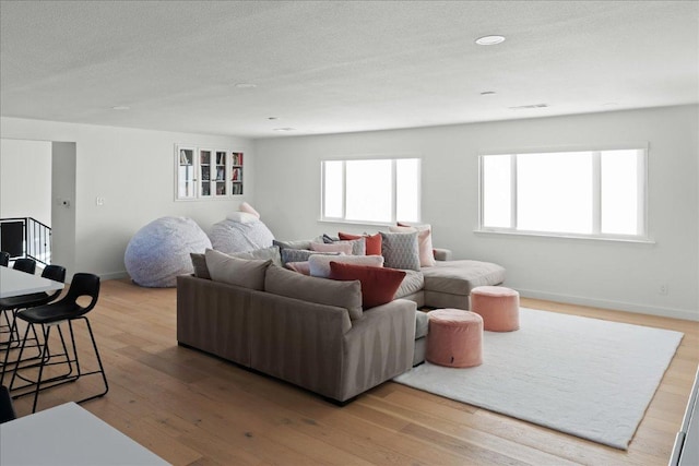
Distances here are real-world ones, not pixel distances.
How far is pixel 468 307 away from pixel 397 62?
2.98 m

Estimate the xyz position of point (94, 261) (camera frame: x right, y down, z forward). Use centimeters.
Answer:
(-381, 42, 765)

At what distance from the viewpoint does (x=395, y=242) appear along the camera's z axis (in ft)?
20.2

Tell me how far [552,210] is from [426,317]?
3.35 m

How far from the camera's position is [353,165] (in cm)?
866

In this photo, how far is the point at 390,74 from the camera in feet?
13.4

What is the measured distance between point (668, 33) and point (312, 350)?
2.93 metres

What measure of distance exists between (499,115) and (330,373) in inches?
167

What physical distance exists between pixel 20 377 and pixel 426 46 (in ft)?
12.0

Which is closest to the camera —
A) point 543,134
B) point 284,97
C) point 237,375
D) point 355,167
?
point 237,375

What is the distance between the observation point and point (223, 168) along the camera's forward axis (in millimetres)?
9391

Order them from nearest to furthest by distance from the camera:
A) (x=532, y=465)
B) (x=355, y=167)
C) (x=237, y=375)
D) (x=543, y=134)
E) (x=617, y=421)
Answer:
1. (x=532, y=465)
2. (x=617, y=421)
3. (x=237, y=375)
4. (x=543, y=134)
5. (x=355, y=167)

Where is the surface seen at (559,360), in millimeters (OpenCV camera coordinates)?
(1751, 1064, 4266)

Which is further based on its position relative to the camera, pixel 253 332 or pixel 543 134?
pixel 543 134

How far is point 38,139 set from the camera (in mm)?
6996

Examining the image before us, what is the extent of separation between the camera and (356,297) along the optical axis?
3.46 m

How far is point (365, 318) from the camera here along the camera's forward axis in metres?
3.51

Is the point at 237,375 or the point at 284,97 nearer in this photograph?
the point at 237,375

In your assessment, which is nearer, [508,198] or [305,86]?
[305,86]

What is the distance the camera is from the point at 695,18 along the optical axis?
107 inches

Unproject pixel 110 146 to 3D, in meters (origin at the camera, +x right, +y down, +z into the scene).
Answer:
(-3.58, -1.30, 7.69)

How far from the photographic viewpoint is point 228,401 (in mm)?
3441

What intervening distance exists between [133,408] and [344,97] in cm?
335
